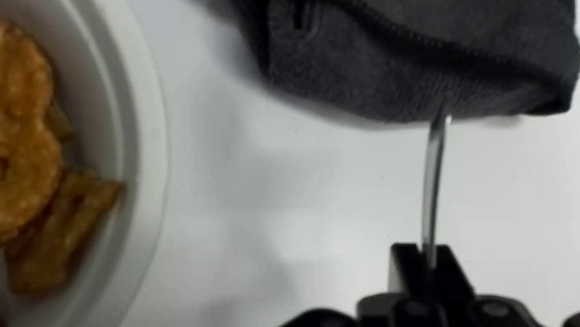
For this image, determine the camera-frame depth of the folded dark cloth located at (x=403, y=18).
About 21.0 cm
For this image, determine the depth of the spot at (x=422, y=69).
About 22.2 cm
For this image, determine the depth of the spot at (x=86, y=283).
About 14.7 cm
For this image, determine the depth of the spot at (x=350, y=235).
About 22.8 cm
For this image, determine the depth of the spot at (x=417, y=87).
About 22.2 cm
